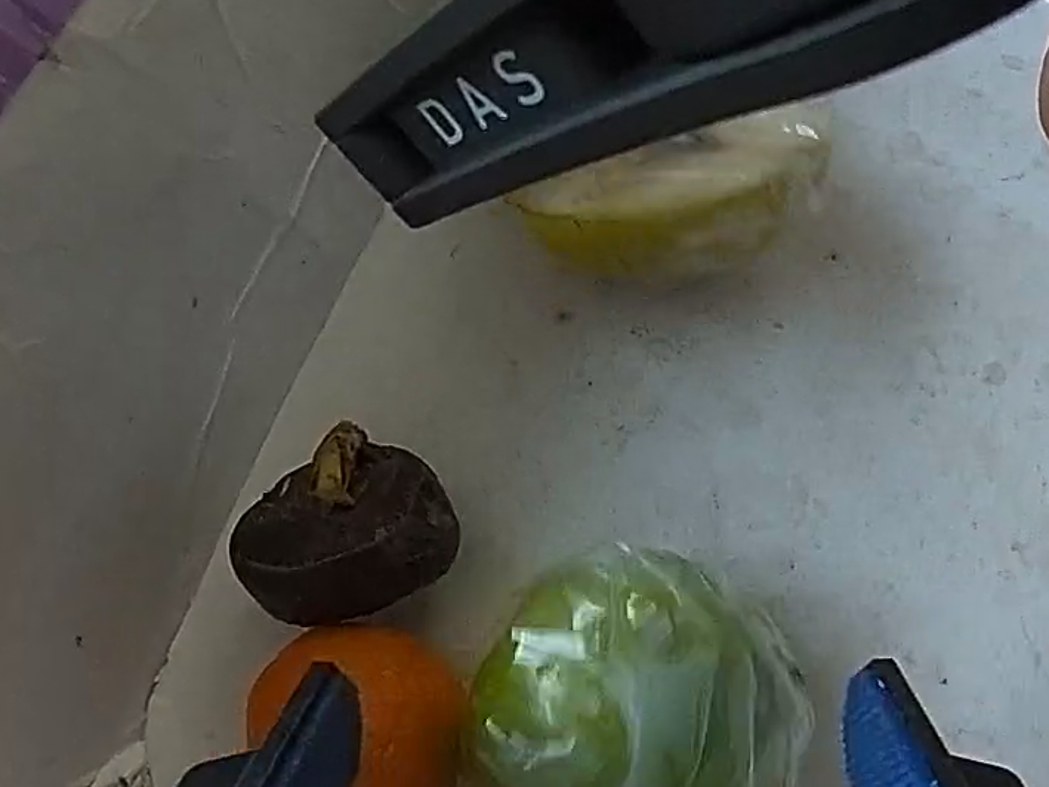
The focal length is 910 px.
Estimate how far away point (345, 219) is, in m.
0.194
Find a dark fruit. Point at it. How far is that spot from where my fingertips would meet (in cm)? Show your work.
Where the fingertips would meet: at (598, 690), depth ≈ 13.1 cm
Dark fruit: at (360, 528), depth ≈ 15.9 cm
Ahead = object depth - fingertip depth = 15.9 - 13.1 = 2.8 cm
Right of the fingertips ≈ -4.3 cm
Down from the fingertips ≈ -2.1 cm
Straight-line distance = sqrt(ahead^2 + right^2 + down^2) = sqrt(2.8^2 + (-4.3)^2 + (-2.1)^2) = 5.5 cm
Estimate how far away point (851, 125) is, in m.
0.206
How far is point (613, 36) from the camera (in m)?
0.068
